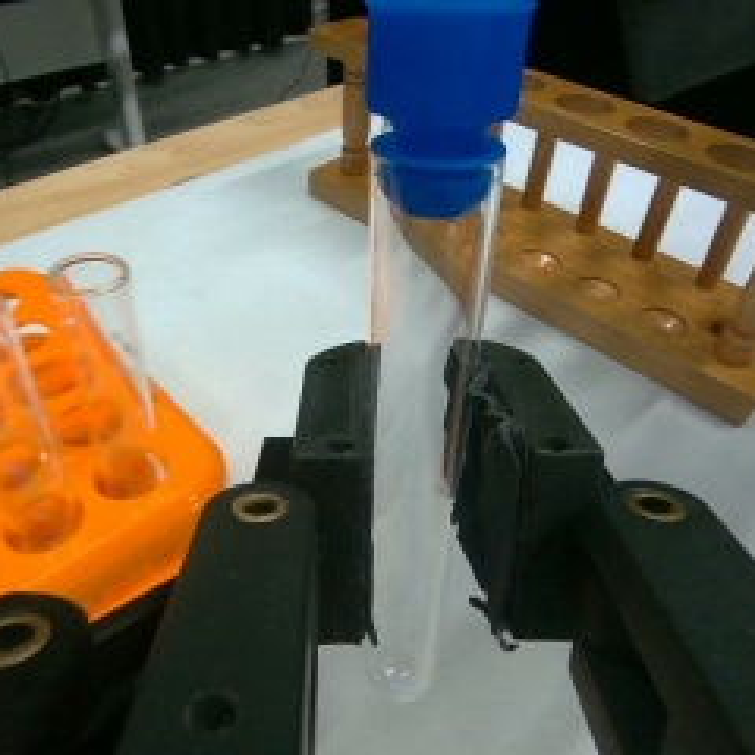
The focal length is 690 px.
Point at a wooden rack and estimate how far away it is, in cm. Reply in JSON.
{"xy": [712, 338], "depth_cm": 26.9}
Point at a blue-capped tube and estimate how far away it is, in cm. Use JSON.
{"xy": [448, 45], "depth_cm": 5.4}
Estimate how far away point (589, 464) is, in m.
0.071
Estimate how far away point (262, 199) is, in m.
0.368
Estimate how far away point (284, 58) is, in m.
2.364
